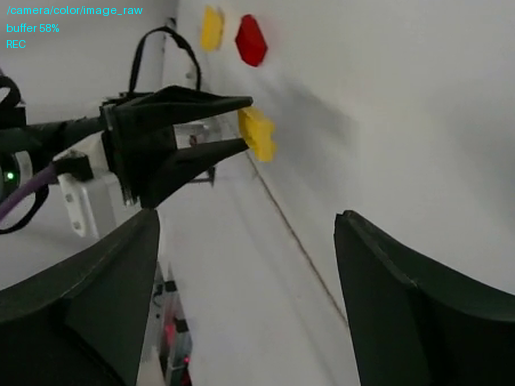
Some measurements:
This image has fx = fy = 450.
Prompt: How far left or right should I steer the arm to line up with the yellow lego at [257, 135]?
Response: right: 0.7 cm

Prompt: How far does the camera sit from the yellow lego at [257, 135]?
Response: about 34.5 cm

